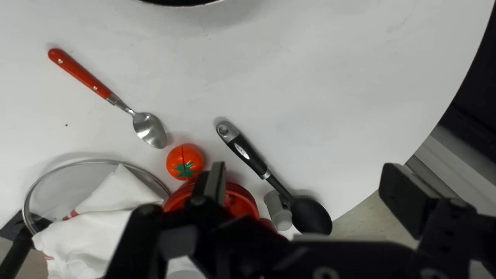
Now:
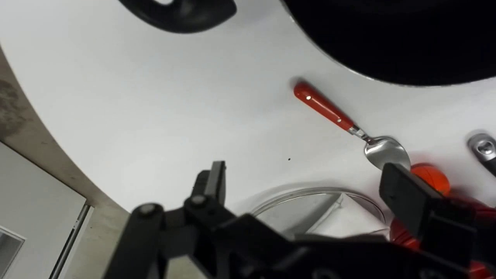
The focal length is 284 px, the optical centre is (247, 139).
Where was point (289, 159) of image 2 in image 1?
[67, 125]
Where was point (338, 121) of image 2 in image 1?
[95, 88]
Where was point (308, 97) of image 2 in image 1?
[60, 60]
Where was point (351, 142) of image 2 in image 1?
[119, 114]
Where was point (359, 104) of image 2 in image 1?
[114, 79]
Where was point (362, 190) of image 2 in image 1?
[147, 167]
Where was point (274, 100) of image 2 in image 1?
[34, 63]
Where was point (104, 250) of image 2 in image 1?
out of view
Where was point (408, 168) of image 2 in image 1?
[175, 145]
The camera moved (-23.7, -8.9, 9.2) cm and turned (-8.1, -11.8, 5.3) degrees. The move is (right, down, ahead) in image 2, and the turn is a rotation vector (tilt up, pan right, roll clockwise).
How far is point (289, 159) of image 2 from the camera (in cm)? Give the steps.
Match in image 1: (67, 125)
Lens distortion: small
With the camera's turn undone = (67, 125) rotated by (8.1, 11.8, -5.3) degrees = (137, 100)
Parallax in x = 137 - 289 = -152 px
Pixels from centre = 137 - 247 = -110 px
Depth = (focal length * move right - pixels from centre * move ahead) / parallax = (284 * (-23.7) - (-110) * 9.2) / (-152) = (-6730.8 - (-1012)) / (-152) = -5718.8 / (-152) = 37.6 cm
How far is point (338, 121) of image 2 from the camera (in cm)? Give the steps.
Match in image 1: (95, 88)
Lens distortion: small
With the camera's turn undone = (95, 88) rotated by (8.1, 11.8, -5.3) degrees = (155, 62)
Parallax in x = 155 - 338 = -183 px
Pixels from centre = 155 - 247 = -92 px
Depth = (focal length * move right - pixels from centre * move ahead) / parallax = (284 * (-23.7) - (-92) * 9.2) / (-183) = (-6730.8 - (-846.4)) / (-183) = -5884.4 / (-183) = 32.2 cm
